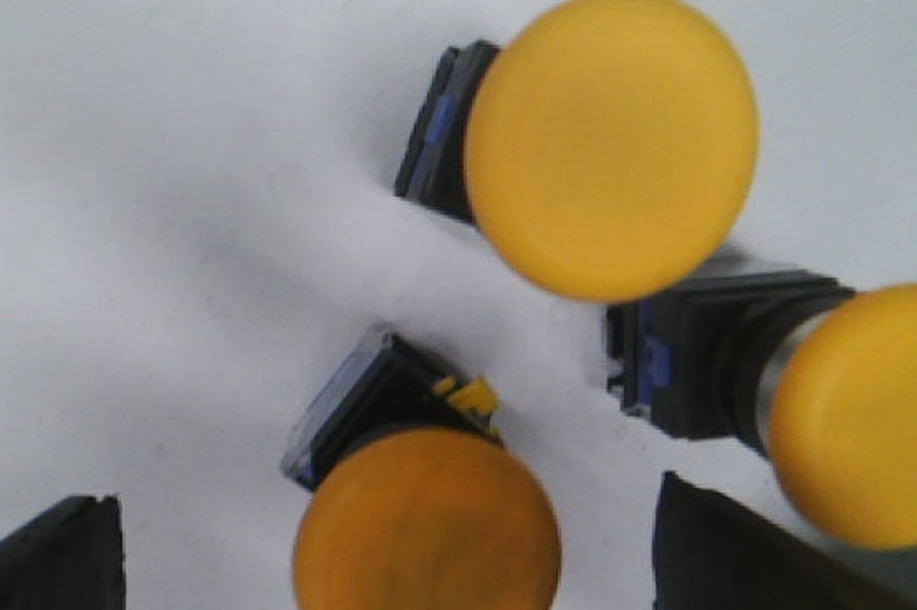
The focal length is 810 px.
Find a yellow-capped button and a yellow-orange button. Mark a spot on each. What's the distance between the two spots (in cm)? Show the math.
Yellow-capped button: at (429, 538), depth ~ 11.2 cm
Yellow-orange button: at (844, 404), depth ~ 11.4 cm
Difference in the image plane ~ 6.1 cm
Depth difference = 11.4 - 11.2 = 0.2 cm
Total distance = sqrt(difference in the image plane**2 + depth difference**2) = sqrt(6.1**2 + 0.2**2) = 6.1 cm
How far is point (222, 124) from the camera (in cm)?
17.1
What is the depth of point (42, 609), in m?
0.087
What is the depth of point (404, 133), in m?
0.174
